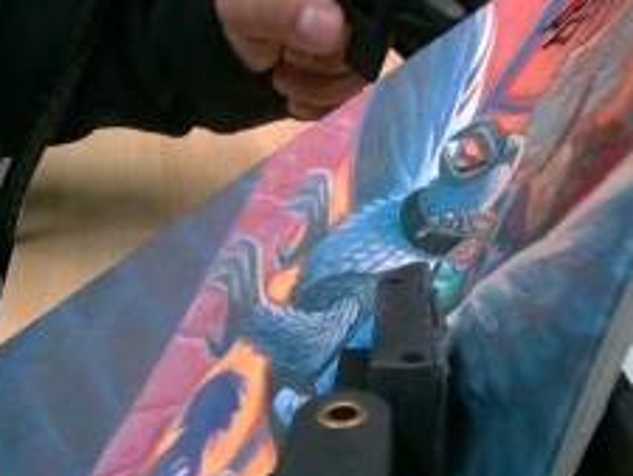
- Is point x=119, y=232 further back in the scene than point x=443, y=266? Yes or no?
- yes
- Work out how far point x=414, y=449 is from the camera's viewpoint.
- approximately 7.6 centimeters
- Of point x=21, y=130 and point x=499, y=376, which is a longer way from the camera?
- point x=21, y=130
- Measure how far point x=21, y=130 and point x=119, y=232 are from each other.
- approximately 7.3 centimeters
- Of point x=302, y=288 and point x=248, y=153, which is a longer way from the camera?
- point x=248, y=153
